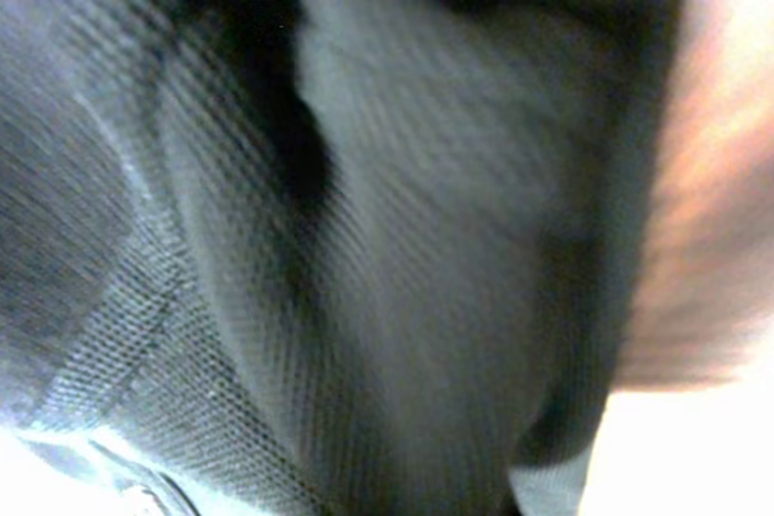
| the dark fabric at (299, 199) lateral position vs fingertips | Left by 19 millimetres |
